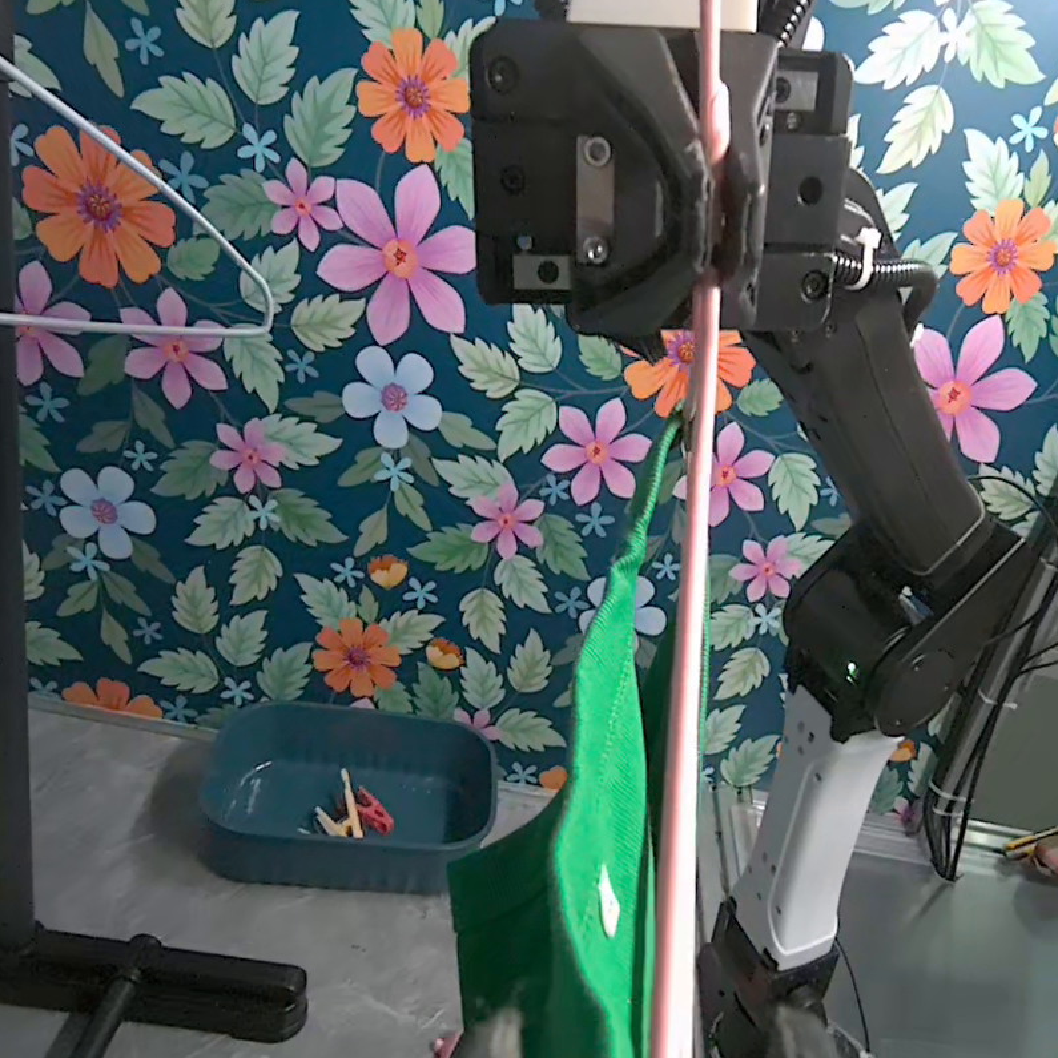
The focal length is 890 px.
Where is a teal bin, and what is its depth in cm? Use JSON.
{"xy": [288, 744], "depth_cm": 87.3}
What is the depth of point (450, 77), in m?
0.734
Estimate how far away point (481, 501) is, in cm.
88.6
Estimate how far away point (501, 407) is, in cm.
84.7
